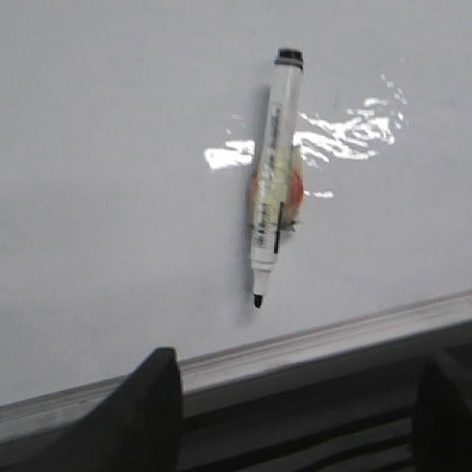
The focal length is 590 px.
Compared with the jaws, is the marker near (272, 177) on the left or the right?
left

